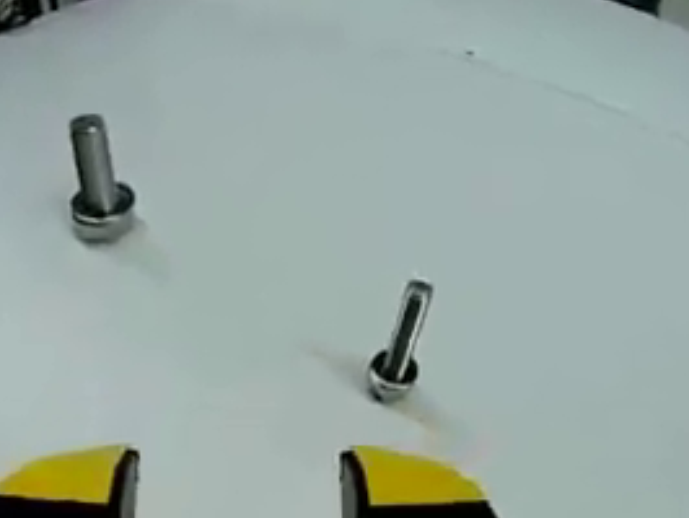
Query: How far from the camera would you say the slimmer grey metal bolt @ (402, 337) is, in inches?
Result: roughly 8.0in
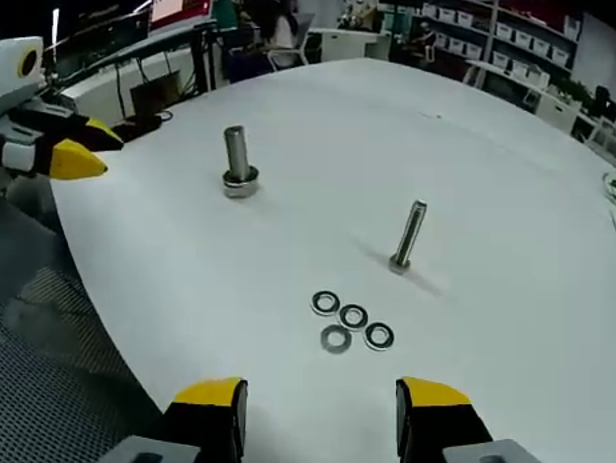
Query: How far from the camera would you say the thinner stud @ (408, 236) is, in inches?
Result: roughly 7.3in
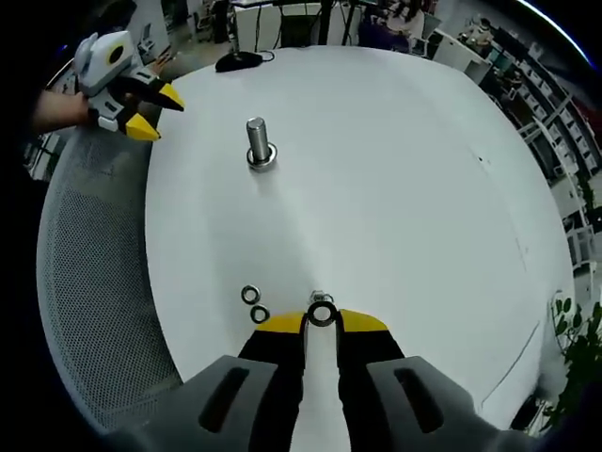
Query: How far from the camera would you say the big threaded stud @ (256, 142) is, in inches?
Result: roughly 7.5in
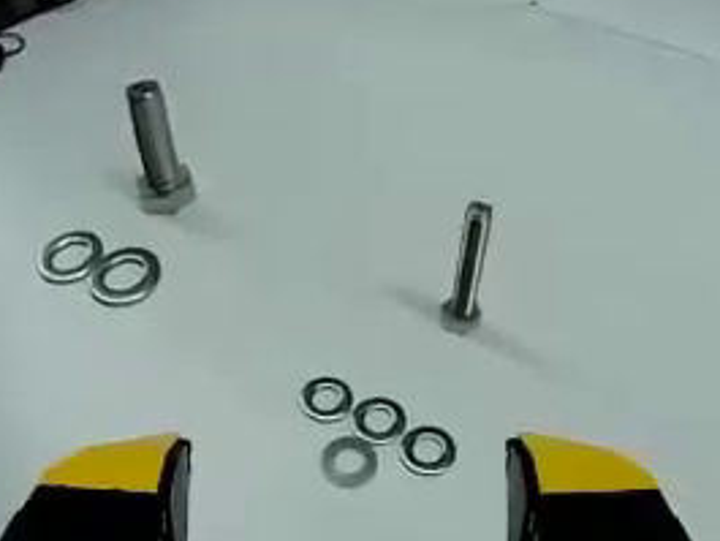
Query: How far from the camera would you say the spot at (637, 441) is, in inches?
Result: roughly 7.7in
